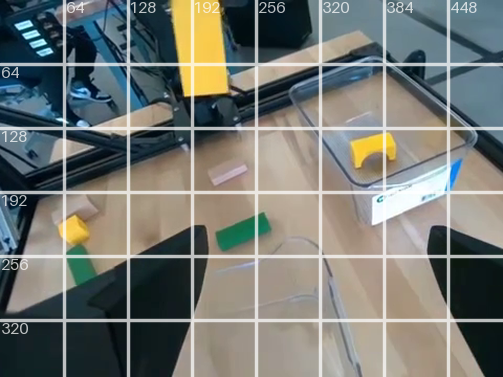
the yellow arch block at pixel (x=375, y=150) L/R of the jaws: right
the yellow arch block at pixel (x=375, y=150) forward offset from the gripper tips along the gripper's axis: 0.381m
